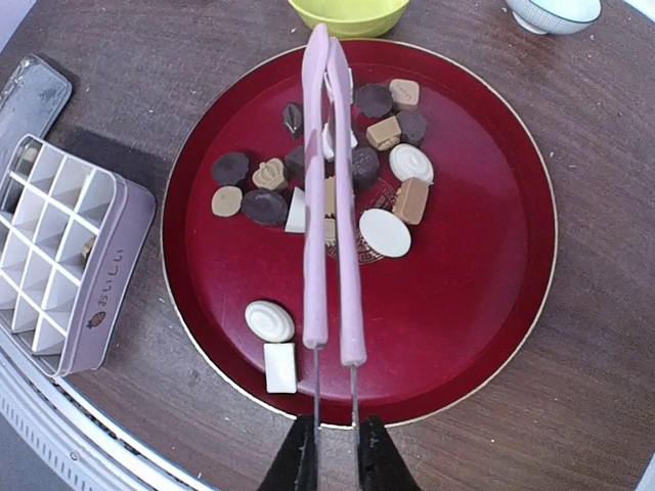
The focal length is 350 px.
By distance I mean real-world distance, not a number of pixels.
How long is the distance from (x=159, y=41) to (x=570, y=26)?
0.419 m

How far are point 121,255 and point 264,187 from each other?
13.4 cm

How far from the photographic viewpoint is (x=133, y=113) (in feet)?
0.976

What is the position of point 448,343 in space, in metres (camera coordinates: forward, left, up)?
(0.240, -0.086, -0.074)

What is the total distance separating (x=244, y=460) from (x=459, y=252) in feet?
0.789

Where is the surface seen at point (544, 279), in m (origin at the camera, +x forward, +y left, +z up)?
(0.219, -0.154, -0.027)

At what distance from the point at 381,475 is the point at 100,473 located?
35.7 cm

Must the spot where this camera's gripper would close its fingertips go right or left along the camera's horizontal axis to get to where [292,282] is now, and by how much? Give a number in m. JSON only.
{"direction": "left", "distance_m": 0.032}

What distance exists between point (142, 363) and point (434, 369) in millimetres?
242

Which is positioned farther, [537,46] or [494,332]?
[537,46]

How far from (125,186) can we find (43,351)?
174 mm

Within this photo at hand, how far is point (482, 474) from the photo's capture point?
223 millimetres

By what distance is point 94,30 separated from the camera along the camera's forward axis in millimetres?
330

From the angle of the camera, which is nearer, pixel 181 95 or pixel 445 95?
pixel 445 95

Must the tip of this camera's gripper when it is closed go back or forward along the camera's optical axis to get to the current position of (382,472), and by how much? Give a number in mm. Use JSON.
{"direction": "back", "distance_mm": 30}

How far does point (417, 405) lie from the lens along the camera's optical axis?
0.224 meters

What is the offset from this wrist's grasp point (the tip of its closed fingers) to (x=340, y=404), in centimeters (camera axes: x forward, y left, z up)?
(14.6, -0.4, -6.5)

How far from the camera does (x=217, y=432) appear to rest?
0.809 feet

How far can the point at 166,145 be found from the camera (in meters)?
0.287

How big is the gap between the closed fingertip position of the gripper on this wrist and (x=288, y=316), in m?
0.160

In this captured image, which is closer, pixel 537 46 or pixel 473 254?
pixel 473 254

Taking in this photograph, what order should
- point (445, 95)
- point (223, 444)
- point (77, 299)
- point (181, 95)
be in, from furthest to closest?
point (181, 95) → point (445, 95) → point (223, 444) → point (77, 299)

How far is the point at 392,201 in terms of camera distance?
0.257m

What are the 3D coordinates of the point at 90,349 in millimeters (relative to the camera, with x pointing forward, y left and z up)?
(240, 209, -92)

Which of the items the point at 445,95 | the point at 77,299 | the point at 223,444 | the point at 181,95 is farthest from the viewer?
the point at 181,95

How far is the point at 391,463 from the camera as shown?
6.5 cm

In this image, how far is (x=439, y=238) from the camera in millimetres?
252
